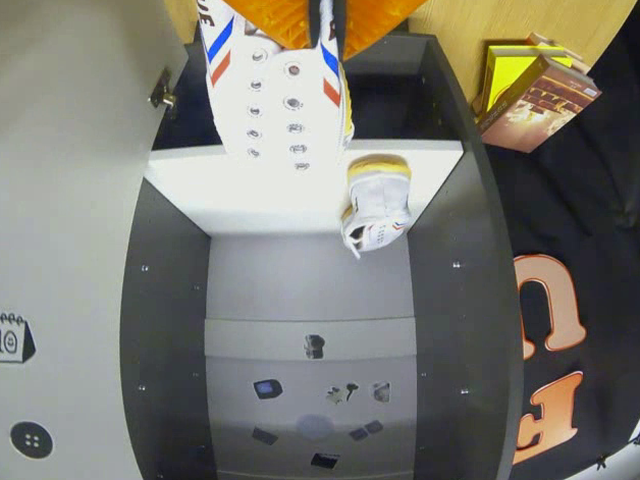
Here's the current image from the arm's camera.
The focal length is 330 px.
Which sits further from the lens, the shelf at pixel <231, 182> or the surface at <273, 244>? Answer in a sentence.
That would be the surface at <273, 244>.
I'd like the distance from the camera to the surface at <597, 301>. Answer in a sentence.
The camera is 59.9 cm from the surface at <597, 301>.
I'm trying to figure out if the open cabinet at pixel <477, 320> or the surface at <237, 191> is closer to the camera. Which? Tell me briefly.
Looks like the open cabinet at pixel <477, 320>.
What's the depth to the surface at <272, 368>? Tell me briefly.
49.7 cm.
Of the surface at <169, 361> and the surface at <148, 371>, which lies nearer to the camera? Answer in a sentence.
The surface at <148, 371> is closer to the camera.
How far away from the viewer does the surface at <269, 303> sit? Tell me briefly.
53.0 cm or so.
